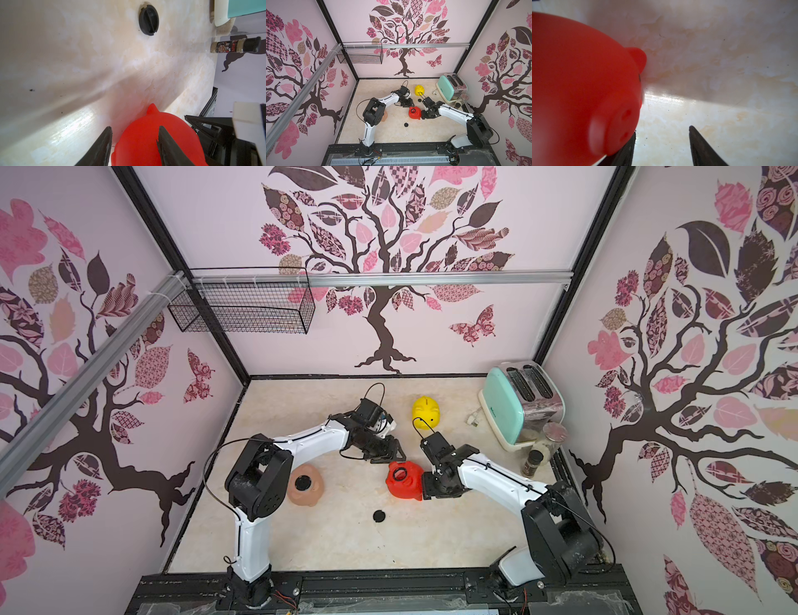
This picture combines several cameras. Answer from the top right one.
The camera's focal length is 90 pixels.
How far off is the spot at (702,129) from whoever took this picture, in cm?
Roughly 13.8 cm.
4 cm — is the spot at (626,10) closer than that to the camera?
No.
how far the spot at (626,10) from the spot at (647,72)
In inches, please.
They're about 2.8 in apart.
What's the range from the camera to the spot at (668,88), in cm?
Depth: 12.8 cm.
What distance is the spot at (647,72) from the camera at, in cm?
Maybe 12.6 cm.
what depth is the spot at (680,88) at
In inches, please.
Its depth is about 4.9 in.
